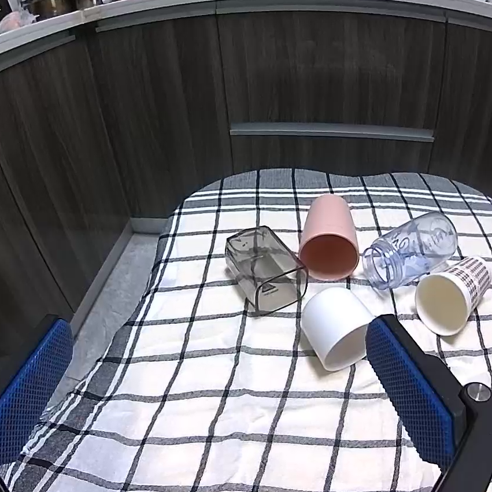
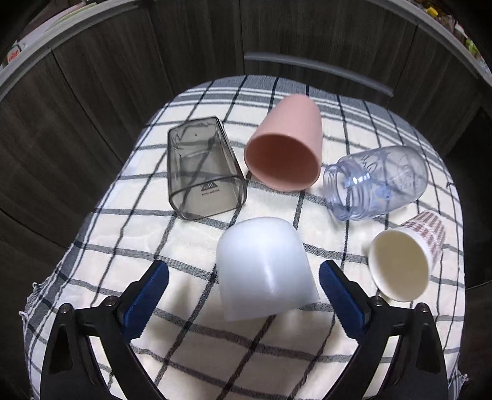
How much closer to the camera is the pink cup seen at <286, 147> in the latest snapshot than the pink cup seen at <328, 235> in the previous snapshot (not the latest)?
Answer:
20.5 centimeters
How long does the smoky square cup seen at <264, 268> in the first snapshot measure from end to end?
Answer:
around 10.5 centimeters
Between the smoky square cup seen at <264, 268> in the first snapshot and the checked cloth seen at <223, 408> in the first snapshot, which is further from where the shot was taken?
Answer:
the smoky square cup
